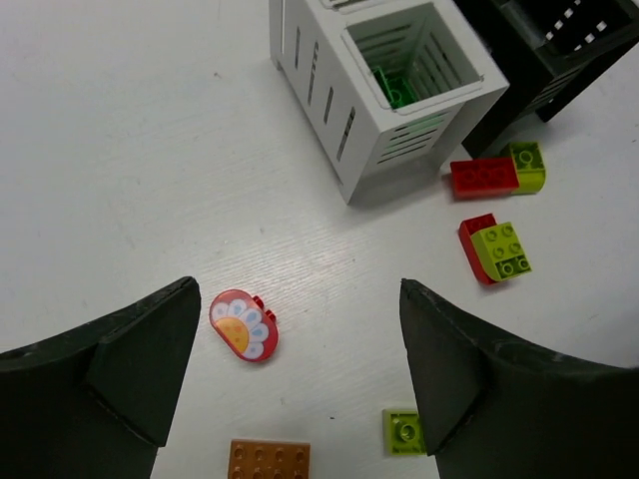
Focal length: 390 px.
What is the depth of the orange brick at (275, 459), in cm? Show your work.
Actual size ~ 6.4 cm
Endpoints: (229, 459), (310, 459)
Apparent size = 310 - 229 = 81 px
Distance from the camera = focal length * actual size / apparent size = 390 * 6.4 / 81 = 30.8 cm
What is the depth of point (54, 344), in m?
0.082
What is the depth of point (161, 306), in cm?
11.1
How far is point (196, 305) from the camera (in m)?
0.145
